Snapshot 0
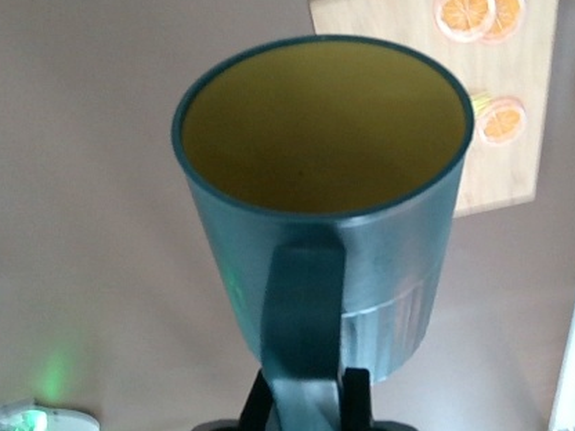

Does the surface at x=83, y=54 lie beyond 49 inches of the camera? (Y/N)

N

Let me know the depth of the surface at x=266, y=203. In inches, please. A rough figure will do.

approximately 8 inches

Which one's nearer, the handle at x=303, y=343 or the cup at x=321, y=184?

the handle

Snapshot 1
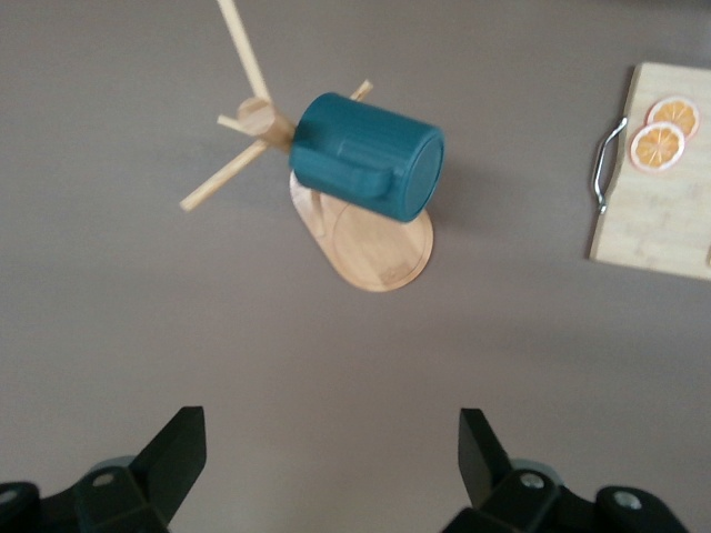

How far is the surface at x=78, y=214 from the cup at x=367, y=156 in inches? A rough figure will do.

approximately 20 inches

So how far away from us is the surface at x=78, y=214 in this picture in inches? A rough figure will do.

approximately 23 inches

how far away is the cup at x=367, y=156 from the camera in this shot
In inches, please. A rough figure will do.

approximately 12 inches

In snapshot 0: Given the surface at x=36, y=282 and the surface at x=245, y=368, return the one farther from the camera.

the surface at x=245, y=368

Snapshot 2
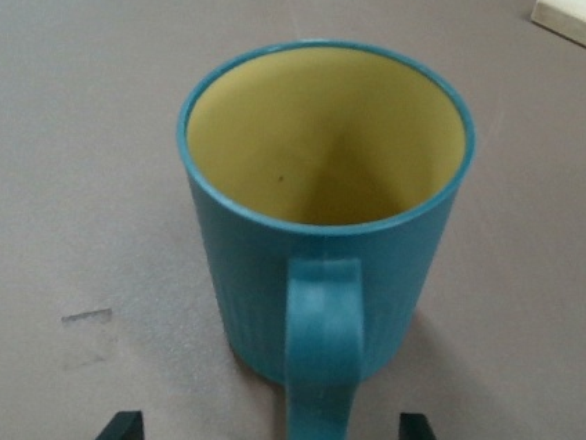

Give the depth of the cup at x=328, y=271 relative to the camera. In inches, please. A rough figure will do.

approximately 5 inches

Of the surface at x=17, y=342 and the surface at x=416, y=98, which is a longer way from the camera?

the surface at x=17, y=342

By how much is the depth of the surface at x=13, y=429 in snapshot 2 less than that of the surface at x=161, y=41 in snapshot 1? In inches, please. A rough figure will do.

14 inches

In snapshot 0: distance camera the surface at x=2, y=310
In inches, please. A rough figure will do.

approximately 32 inches

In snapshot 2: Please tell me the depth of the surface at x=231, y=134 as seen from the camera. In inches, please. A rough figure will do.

approximately 7 inches

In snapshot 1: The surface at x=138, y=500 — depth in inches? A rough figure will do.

approximately 4 inches

